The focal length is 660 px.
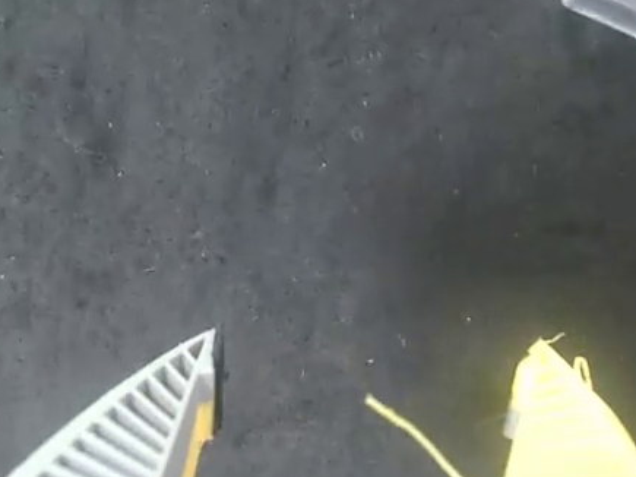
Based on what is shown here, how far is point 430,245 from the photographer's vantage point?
186mm

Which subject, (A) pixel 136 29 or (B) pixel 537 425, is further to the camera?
(A) pixel 136 29

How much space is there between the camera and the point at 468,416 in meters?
0.190

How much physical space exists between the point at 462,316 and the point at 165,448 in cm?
11.1

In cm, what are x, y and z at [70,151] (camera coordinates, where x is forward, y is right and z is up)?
(18.8, -7.1, 2.5)

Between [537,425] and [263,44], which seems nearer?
[537,425]

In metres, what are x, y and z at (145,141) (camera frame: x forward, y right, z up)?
(0.187, -0.049, 0.028)

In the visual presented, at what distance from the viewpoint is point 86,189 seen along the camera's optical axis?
18.9 centimetres

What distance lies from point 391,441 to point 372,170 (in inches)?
3.06

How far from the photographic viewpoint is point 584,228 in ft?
0.603

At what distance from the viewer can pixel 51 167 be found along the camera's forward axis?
18.9cm

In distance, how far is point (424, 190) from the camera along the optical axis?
0.185 meters

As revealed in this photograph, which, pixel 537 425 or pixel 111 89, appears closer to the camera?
pixel 537 425

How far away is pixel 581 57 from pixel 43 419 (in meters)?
0.184

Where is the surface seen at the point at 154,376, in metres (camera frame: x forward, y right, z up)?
(0.112, -0.028, -0.023)

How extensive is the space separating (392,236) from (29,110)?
109 millimetres

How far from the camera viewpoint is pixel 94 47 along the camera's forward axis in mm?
186

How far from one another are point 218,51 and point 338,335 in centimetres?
8.6

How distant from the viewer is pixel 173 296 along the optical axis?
191 millimetres

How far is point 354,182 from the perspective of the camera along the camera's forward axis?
186 millimetres

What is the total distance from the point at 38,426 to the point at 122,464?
12.2cm
